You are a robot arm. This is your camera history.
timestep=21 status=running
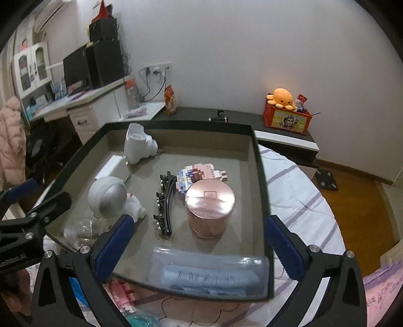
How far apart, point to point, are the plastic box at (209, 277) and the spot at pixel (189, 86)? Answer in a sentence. The spot at pixel (189, 86) lies at a distance from the plastic box at (209, 277) of about 49.2in.
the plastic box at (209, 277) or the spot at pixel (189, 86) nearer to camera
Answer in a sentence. The plastic box at (209, 277) and the spot at pixel (189, 86) differ in depth, and the closer of them is the plastic box at (209, 277).
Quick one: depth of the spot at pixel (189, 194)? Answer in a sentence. The distance from the camera to the spot at pixel (189, 194) comes out to 5.6in.
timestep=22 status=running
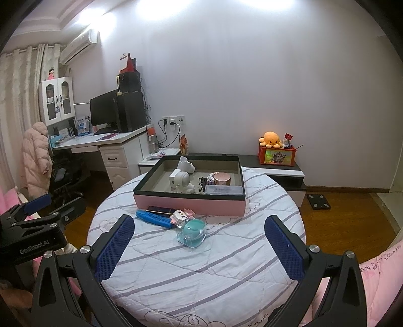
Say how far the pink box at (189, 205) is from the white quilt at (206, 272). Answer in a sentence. From the pink box at (189, 205) to the white quilt at (206, 272) it is 6.6in.
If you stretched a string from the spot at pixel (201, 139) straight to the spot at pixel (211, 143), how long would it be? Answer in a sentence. The segment joining the spot at pixel (201, 139) and the spot at pixel (211, 143) has a length of 4.4in.
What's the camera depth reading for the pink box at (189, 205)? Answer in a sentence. Measured from the camera, the pink box at (189, 205) is 14.3in away.
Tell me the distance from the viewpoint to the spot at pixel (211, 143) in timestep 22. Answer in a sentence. From the lens, the spot at pixel (211, 143) in timestep 22 is about 60.4in away.
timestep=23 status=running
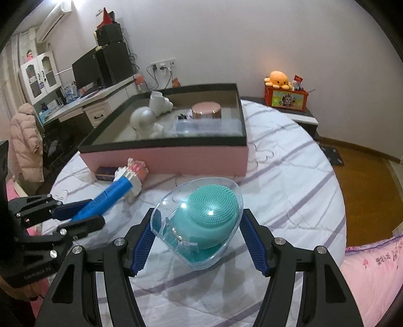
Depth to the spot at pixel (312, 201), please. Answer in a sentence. The spot at pixel (312, 201) sits 5.9in from the camera.
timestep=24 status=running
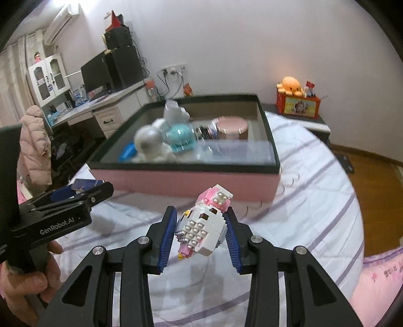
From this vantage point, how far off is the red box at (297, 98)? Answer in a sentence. The distance from the camera to the red box at (297, 98) is 33.1in.
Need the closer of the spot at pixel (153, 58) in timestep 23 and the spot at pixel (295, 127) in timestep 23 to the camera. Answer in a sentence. Weighing the spot at pixel (153, 58) in timestep 23 against the spot at pixel (295, 127) in timestep 23 for camera distance, the nearer is the spot at pixel (295, 127) in timestep 23.
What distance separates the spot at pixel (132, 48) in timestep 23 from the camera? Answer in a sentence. Looking through the camera, the spot at pixel (132, 48) in timestep 23 is about 39.4in away.
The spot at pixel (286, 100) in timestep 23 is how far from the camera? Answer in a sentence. The distance from the camera to the spot at pixel (286, 100) in timestep 23 comes out to 36.6in.
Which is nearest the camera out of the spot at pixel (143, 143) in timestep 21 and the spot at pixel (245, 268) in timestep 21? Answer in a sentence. Checking the spot at pixel (143, 143) in timestep 21 against the spot at pixel (245, 268) in timestep 21, the one with less depth is the spot at pixel (245, 268) in timestep 21.
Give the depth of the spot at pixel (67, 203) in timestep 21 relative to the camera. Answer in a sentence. Relative to the camera, the spot at pixel (67, 203) in timestep 21 sits at a depth of 4.2in.
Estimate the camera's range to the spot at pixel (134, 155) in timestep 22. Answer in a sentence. From the lens, the spot at pixel (134, 155) in timestep 22 is about 52.3in away.
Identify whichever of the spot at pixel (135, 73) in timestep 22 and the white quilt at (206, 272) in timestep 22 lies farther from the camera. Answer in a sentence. Comparing the spot at pixel (135, 73) in timestep 22 with the white quilt at (206, 272) in timestep 22, the object at greater depth is the spot at pixel (135, 73) in timestep 22.
